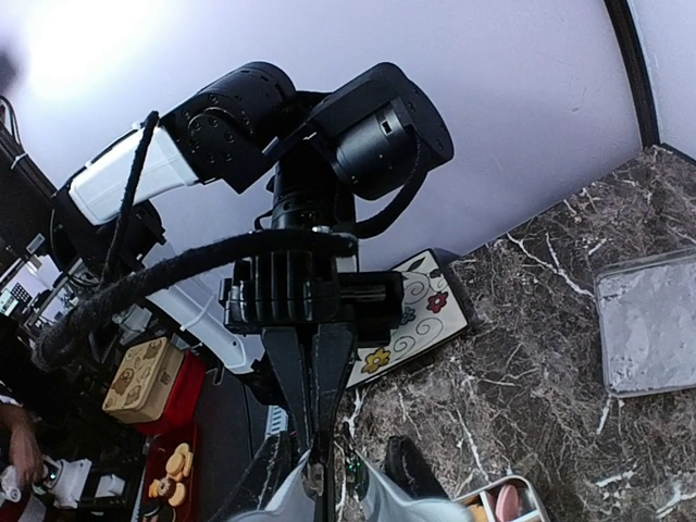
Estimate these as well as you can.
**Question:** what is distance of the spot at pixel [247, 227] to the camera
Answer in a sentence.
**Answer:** That's 64.1 centimetres.

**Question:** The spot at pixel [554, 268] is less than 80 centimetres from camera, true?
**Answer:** yes

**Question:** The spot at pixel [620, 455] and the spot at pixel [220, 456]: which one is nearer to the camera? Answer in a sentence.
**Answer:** It looks like the spot at pixel [620, 455] is nearer.

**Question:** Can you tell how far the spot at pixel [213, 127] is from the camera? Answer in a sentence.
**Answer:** It's roughly 20.4 centimetres from the lens.

